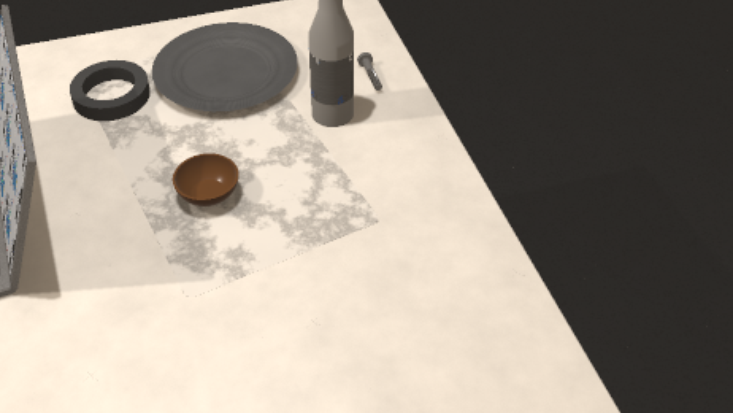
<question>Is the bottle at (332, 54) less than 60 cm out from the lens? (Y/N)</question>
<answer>N.</answer>
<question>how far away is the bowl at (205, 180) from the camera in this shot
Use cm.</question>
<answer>114.2 cm.</answer>
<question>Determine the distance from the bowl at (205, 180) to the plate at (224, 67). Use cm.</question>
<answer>24.0 cm.</answer>
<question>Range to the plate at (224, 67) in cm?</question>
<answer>130.6 cm.</answer>
